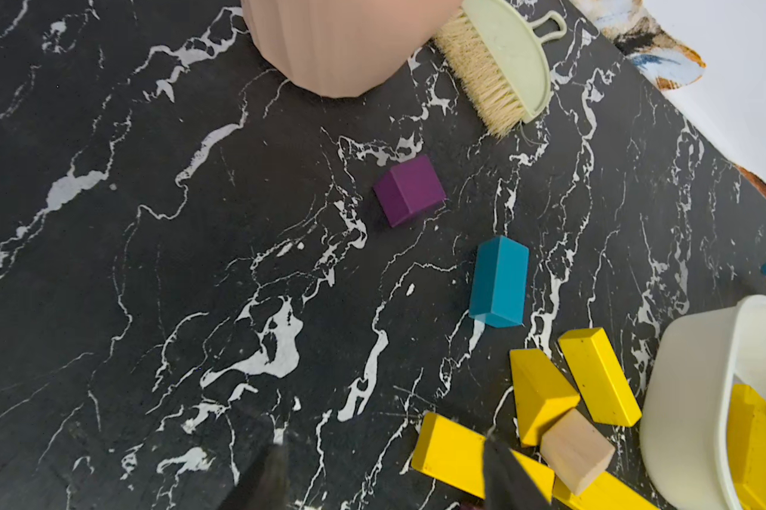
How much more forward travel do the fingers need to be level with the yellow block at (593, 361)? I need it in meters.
About 0.145 meters, forward only.
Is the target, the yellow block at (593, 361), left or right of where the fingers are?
Should be right.
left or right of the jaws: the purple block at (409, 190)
Right, no doubt.
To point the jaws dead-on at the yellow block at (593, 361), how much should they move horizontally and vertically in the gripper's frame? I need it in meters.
Go 0.140 meters right and 0.106 meters down.
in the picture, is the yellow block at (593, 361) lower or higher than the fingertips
In the picture, the yellow block at (593, 361) appears higher than the fingertips.
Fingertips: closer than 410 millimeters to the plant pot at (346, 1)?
Yes.
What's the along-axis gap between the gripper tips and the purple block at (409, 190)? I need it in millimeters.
Something like 163 millimeters.
